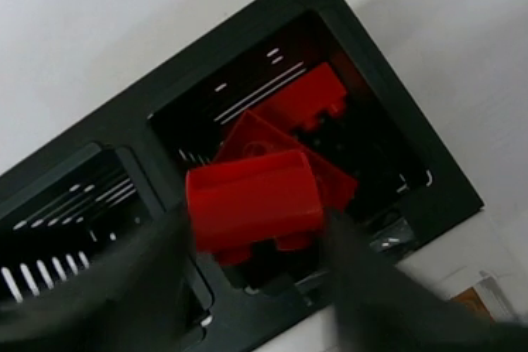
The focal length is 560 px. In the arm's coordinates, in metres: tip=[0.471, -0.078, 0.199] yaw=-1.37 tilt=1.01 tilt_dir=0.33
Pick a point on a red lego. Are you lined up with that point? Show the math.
Red lego: at (254, 198)
Spot straight below the gripper: (254, 219)
Gap right in the picture: about 0.003 m
Gap up in the picture: about 0.005 m
Picture right, in the arm's axes = (cos(yaw), sin(yaw)) = (cos(-1.37), sin(-1.37)) = (0.199, -0.980)
Picture up, in the arm's axes = (-sin(yaw), cos(yaw)) = (0.980, 0.199)
Move = gap right * picture right + gap up * picture up = 0.003 * (0.199, -0.980) + 0.005 * (0.980, 0.199) = (0.005, -0.002) m
Target = tip + move = (0.471, -0.078) + (0.005, -0.002) = (0.476, -0.080) m
Distance to move = sqrt(0.005^2 + (-0.002)^2) = 0.005 m
Lined up (within 0.02 m)? 0.005 < 0.02, so yes
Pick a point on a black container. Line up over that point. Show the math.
Black container: at (377, 74)
Spot straight below the gripper: (254, 219)
Gap right in the picture: about 0.032 m
Gap up in the picture: about 0.052 m
Picture right, in the arm's axes = (cos(yaw), sin(yaw)) = (cos(-1.37), sin(-1.37)) = (0.199, -0.980)
Picture up, in the arm's axes = (-sin(yaw), cos(yaw)) = (0.980, 0.199)
Move = gap right * picture right + gap up * picture up = 0.032 * (0.199, -0.980) + 0.052 * (0.980, 0.199) = (0.057, -0.021) m
Target = tip + move = (0.471, -0.078) + (0.057, -0.021) = (0.528, -0.099) m
Distance to move = sqrt(0.057^2 + (-0.021)^2) = 0.061 m
Lined up to begin with (within 0.02 m)? 0.061 >= 0.02, so no
